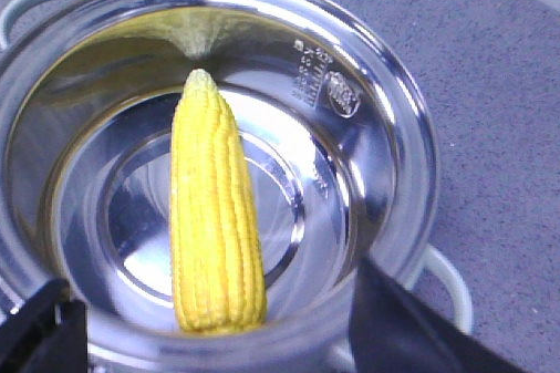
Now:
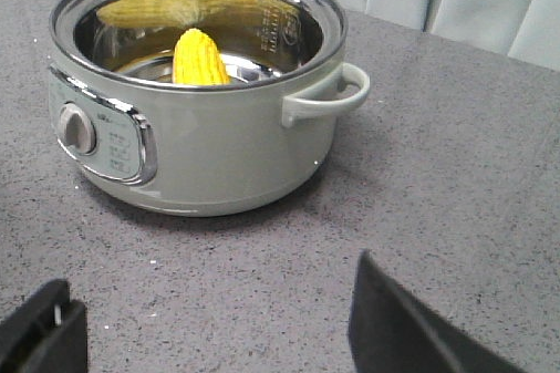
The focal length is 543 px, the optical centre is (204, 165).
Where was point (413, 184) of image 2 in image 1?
[488, 316]
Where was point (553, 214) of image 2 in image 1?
out of view
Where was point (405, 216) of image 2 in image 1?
out of view
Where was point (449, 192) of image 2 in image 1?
[535, 332]
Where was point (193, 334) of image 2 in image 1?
out of view
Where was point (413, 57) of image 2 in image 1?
[502, 47]
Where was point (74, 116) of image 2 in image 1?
hidden
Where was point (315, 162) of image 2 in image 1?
hidden
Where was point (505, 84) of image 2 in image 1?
out of view
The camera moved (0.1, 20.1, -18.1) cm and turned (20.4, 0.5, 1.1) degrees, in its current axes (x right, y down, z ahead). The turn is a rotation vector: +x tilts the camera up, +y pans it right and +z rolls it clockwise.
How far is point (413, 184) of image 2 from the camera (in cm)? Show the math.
Match in image 1: (488, 316)
Lens distortion: small
Without the rotation = (488, 316) rotated by (-20.4, -0.5, -1.1) degrees = (540, 550)
Shift in y = 550 - 184 = 366 px
Pixels from centre = 550 - 165 = 385 px
Depth = (focal length × move down - pixels from centre × move ahead) / shift = (543 × 20.1 - 385 × (-18.1)) / 366 = (10914.3 - (-6968.5)) / 366 = 17882.8 / 366 = 48.9 cm
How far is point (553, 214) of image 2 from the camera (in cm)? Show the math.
Match in image 1: out of view, so can't triangulate
Estimated depth ≈ 46.3 cm
